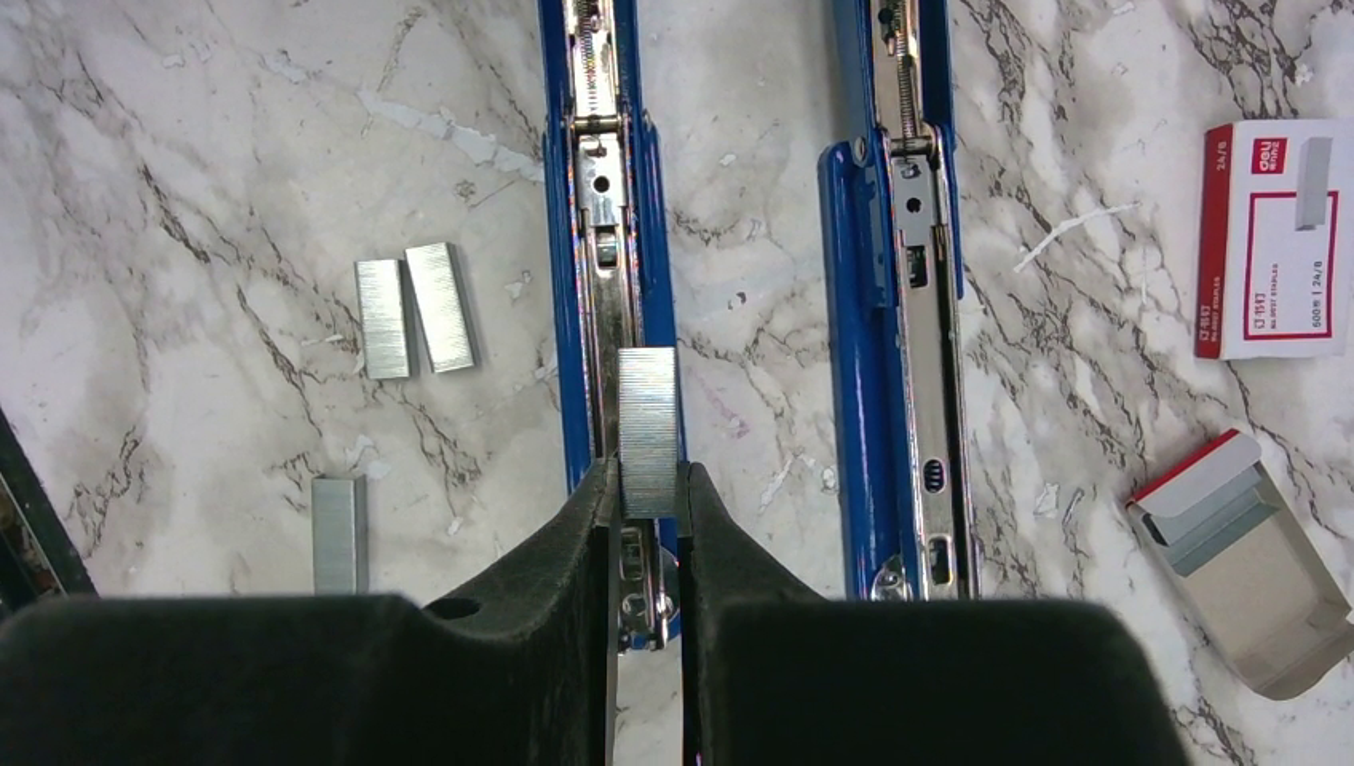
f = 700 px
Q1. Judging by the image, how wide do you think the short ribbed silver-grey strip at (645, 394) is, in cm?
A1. 1.2cm

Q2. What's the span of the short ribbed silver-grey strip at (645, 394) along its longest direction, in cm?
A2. 3.5cm

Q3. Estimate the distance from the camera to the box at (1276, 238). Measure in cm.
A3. 19.9cm

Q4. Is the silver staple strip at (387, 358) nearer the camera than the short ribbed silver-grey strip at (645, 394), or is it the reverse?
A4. The short ribbed silver-grey strip

